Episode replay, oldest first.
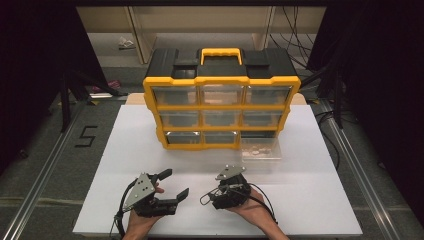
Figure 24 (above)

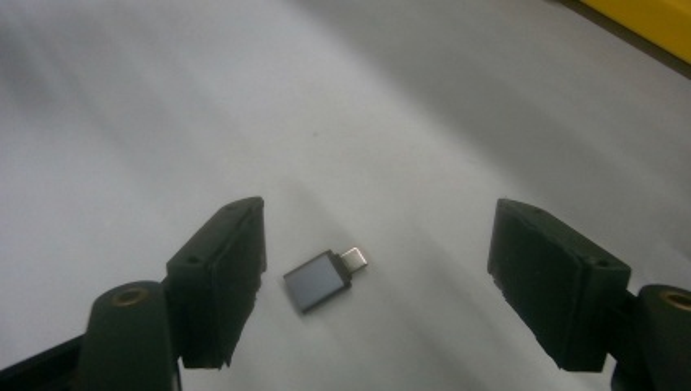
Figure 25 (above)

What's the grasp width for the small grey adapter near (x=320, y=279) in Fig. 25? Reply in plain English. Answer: Best guess: 1.3cm.
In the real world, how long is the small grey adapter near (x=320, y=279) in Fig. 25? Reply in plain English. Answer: Roughly 2.8cm at its longest.
